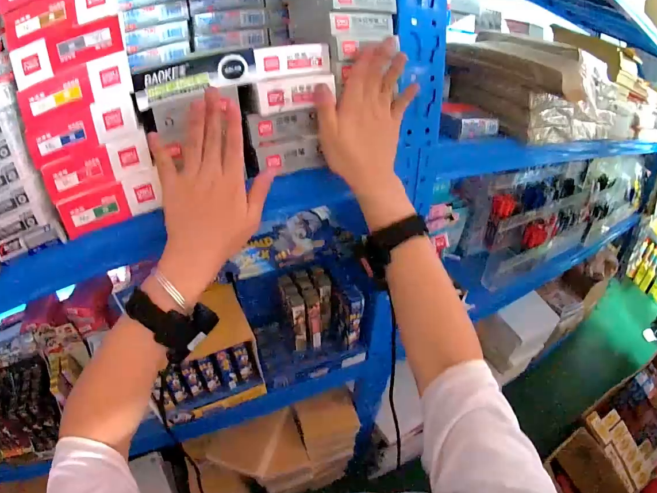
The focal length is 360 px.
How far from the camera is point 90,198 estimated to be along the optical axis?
0.295 meters

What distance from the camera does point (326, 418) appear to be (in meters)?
0.853

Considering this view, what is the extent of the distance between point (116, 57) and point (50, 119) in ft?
0.278

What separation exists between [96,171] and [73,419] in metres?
0.243

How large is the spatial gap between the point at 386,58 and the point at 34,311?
2.361 ft

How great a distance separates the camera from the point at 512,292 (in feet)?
3.144

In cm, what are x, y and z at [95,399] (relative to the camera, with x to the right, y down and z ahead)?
(-21.1, 13.4, 24.9)

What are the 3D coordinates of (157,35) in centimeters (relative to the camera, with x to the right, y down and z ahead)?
(-21.7, -29.4, 37.6)

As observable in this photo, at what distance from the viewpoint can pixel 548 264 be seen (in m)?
1.034

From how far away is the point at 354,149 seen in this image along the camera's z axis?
35.3cm

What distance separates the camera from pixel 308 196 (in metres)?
0.733

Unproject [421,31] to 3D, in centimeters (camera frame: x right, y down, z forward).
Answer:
(11.7, -26.3, 36.3)

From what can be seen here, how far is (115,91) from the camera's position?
0.265 m

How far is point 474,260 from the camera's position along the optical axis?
96.2cm

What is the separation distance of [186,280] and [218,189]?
0.091m

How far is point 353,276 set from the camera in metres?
0.692
